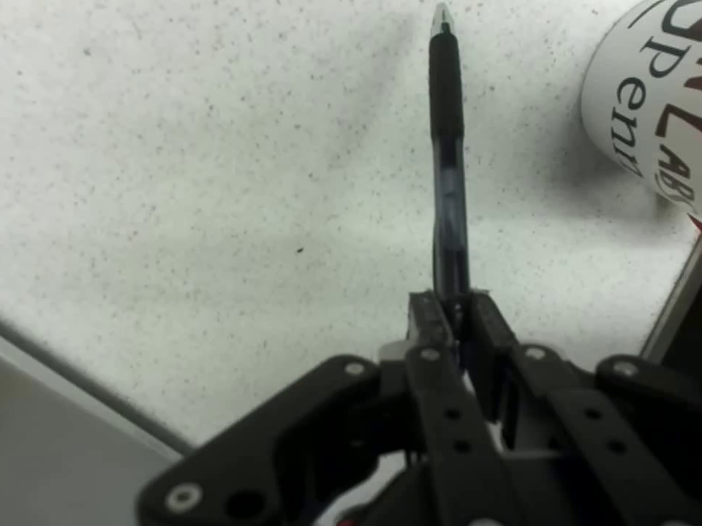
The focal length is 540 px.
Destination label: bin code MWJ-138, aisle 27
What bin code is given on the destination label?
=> MWJ-138
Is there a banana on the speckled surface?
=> No, there isn't.
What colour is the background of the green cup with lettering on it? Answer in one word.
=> White
Compute the norm of the vector from the white mug cup @ (677, 95) to the white speckled table @ (173, 182). Round it.
=> 21 cm
How far off is the white speckled table @ (173, 182) from whoever took this picture? Round it.
=> 25 cm
What is the distance between the camera and the white mug cup @ (677, 95)? Round it.
=> 19 cm
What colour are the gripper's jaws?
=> The gripper's jaws are black.
